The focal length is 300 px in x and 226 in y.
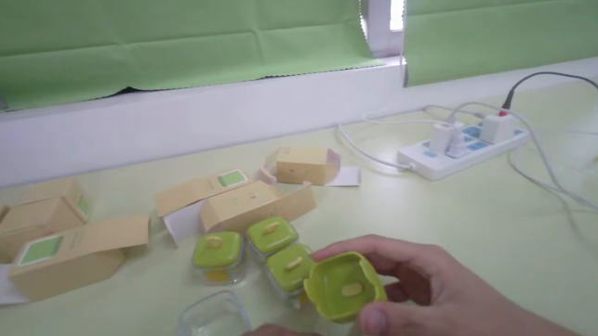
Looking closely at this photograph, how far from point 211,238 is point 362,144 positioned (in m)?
0.315

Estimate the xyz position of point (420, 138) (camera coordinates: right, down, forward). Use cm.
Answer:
(21.0, -7.0, 52.5)

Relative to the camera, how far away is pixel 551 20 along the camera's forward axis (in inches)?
22.20

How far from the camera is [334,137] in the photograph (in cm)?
56.4

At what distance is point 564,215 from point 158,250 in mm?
459

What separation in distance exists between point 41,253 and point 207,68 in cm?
42.0

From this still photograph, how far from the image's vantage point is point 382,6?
52.3 centimetres

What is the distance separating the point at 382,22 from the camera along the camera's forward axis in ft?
1.810

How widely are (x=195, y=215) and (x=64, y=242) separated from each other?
129 millimetres

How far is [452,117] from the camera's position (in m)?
0.415

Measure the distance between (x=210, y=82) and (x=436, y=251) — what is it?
49.6cm

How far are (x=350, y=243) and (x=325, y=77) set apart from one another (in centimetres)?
42.4

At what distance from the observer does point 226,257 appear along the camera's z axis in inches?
12.40

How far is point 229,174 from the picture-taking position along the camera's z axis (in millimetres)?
414

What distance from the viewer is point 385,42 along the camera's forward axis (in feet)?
1.919

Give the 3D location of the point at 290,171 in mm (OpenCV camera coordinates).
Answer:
(-12, 4, 444)

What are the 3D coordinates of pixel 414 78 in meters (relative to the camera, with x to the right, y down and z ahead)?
(0.234, -0.237, 0.578)

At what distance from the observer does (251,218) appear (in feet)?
1.165
